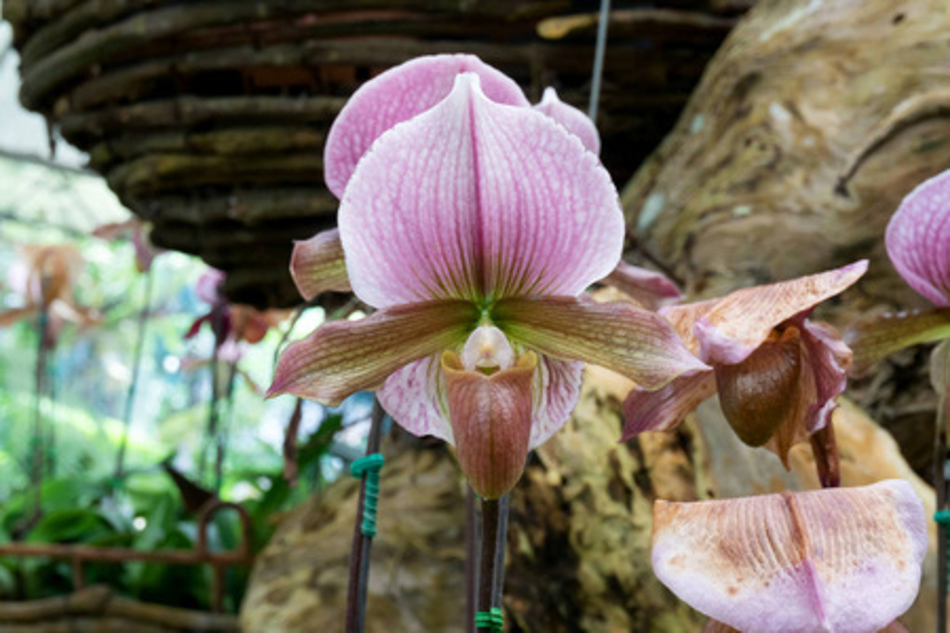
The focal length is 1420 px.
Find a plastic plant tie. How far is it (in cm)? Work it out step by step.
Location: (370, 488)
Edges: (370, 454), (370, 536)
Size in the image = 536 - 454 = 82 px
Real size ≈ 2.5 cm
Depth = focal length × real size / size in the image = 1420 × 2.5 / 82 = 43.3 cm
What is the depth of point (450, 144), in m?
0.36
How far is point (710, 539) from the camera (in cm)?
35.0
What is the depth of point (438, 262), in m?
0.37
